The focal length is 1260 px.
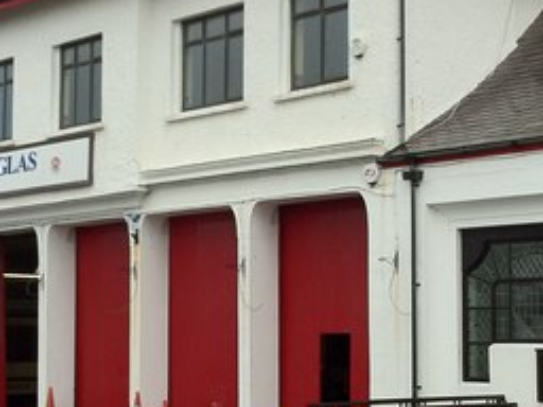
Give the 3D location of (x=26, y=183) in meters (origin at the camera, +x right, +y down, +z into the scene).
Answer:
(-4.55, -0.38, 23.31)

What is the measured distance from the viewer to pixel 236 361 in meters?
20.4

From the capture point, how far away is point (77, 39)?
22.9m

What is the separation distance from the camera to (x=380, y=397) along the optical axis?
58.4 feet

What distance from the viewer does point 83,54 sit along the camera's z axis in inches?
904

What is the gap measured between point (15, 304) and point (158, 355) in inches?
244

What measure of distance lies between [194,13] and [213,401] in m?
6.44

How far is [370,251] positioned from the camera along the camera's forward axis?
18.0m

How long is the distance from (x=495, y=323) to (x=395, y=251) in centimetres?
170

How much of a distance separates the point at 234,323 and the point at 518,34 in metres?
6.54

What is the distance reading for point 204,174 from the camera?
66.2 ft

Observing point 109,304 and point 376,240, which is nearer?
point 376,240

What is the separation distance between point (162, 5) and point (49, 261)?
5.24m

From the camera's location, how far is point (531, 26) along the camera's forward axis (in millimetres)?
20719

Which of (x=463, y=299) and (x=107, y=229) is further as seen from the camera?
(x=107, y=229)

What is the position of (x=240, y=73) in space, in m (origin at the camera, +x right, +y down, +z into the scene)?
(-0.50, -2.10, 20.35)

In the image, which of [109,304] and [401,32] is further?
[109,304]

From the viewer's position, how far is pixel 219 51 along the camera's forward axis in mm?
20737

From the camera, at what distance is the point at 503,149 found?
1651 cm

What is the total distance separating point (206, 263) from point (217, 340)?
132cm

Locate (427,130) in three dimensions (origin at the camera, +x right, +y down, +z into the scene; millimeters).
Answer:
(2232, -1047, 18139)
